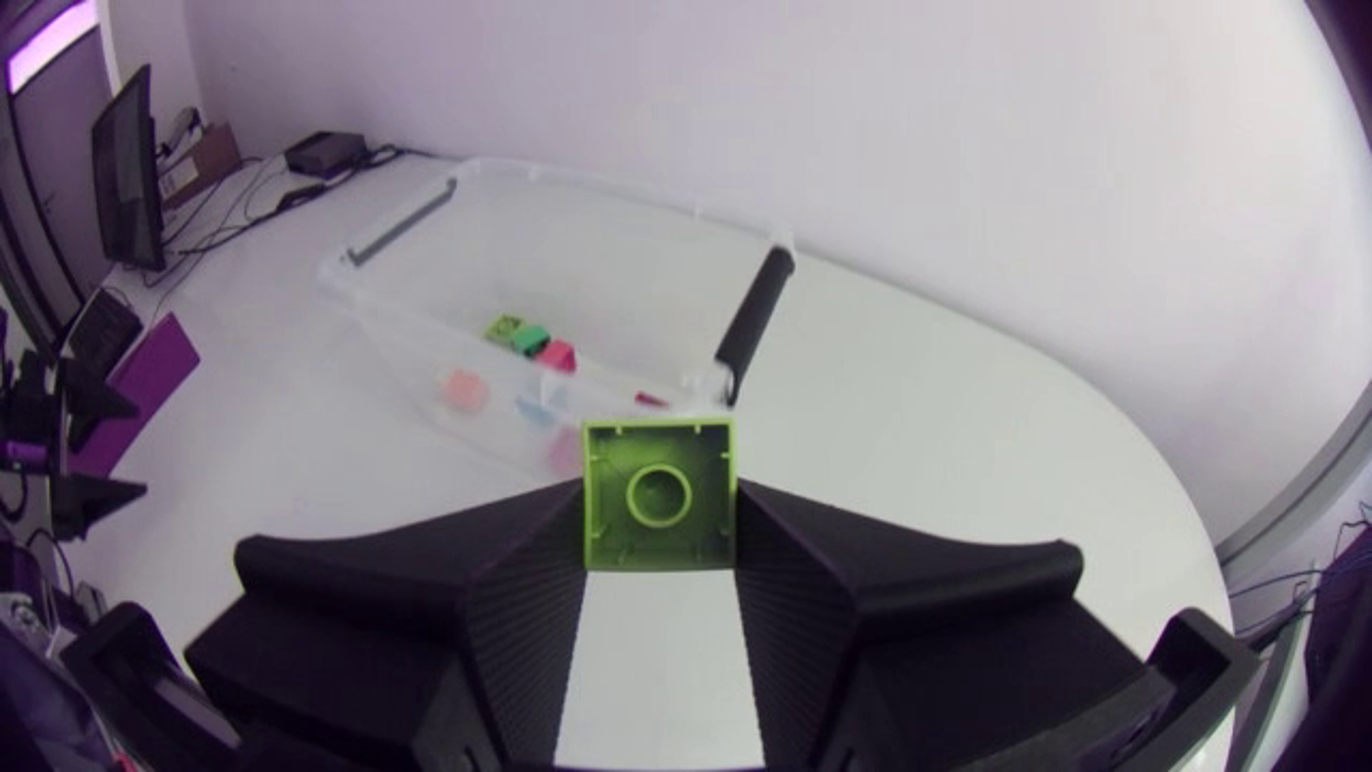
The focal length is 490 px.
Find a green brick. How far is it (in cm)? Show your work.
Pixel: (659, 459)
Edges: (660, 421), (660, 569)
Apparent size = 569 - 421 = 148 px
True size: about 3.1 cm
Distance = focal length * true size / apparent size = 490 * 3.1 / 148 = 10.3 cm
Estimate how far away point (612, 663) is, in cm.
27.4
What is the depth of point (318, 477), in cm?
34.8
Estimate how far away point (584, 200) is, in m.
0.356
